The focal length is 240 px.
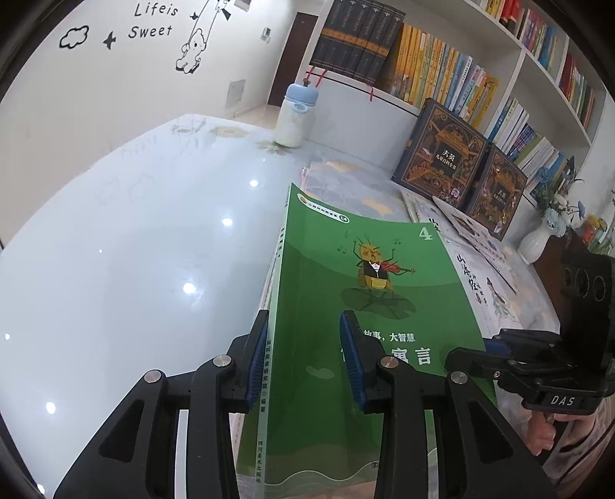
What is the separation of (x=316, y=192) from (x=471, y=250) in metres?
0.309

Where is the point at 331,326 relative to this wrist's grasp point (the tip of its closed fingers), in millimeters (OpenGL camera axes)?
(16, -7, -7)

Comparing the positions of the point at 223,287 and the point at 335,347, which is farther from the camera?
the point at 223,287

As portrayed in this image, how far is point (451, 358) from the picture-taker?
12.5 cm

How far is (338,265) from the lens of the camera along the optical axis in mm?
176

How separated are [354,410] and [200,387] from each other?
8.4cm

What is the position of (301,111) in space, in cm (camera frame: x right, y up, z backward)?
(-0.7, 27.3, -38.5)

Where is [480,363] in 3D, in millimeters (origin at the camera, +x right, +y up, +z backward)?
(113, -69, -109)

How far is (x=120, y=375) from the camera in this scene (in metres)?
0.112

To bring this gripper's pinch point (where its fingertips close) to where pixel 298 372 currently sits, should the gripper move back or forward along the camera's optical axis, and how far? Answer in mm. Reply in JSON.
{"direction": "back", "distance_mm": 19}

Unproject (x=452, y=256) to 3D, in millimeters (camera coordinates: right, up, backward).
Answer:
(233, 0, -318)

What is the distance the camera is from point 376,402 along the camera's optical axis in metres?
0.067

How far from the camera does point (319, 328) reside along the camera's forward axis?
0.134 meters

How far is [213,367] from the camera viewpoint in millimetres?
73

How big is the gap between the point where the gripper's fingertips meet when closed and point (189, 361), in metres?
0.091

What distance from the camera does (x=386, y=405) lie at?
0.067m

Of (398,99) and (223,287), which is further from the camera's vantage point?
(398,99)

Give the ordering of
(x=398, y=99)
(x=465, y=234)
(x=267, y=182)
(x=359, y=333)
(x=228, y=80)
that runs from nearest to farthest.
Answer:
(x=359, y=333) < (x=267, y=182) < (x=465, y=234) < (x=398, y=99) < (x=228, y=80)

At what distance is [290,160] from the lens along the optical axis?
1.380 ft

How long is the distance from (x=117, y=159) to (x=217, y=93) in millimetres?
2384

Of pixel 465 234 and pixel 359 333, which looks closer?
pixel 359 333

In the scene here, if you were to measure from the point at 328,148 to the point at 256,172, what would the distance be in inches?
10.55

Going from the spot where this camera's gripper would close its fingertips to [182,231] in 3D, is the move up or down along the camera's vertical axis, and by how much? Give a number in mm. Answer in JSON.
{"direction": "up", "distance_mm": 61}

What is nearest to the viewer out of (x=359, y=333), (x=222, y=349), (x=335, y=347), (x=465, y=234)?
(x=359, y=333)

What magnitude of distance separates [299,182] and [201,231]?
0.185 m

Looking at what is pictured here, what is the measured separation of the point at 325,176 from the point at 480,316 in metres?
0.334

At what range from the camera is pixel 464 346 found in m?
0.138
